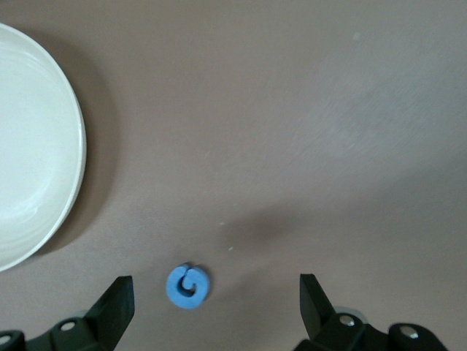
**Planning a pinch grasp: is the round blue letter narrower than the 0.9 inches finger gap? Write 1 for yes and 0 for no.**
0

**Can you tell how far the round blue letter is from the camera? Answer in a sentence.**
The distance between the lens and the round blue letter is 8.5 inches.

